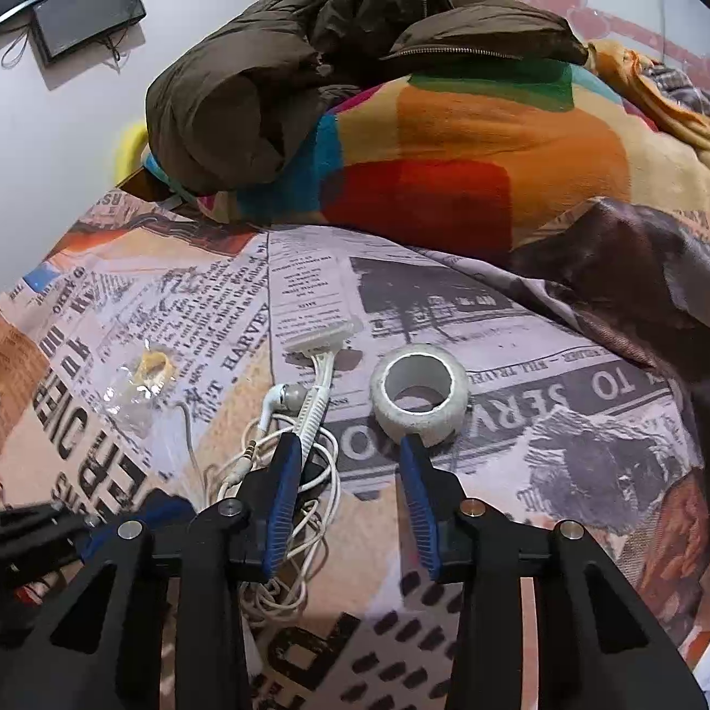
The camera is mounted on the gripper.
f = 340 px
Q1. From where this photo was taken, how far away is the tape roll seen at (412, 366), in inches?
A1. Depth: 5.3 inches.

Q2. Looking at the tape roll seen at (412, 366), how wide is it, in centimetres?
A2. About 3.7 centimetres across.

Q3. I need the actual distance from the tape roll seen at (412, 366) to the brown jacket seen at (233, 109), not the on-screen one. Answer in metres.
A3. Approximately 0.214 metres.

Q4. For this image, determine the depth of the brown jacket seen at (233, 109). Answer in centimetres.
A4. 17.9 centimetres.

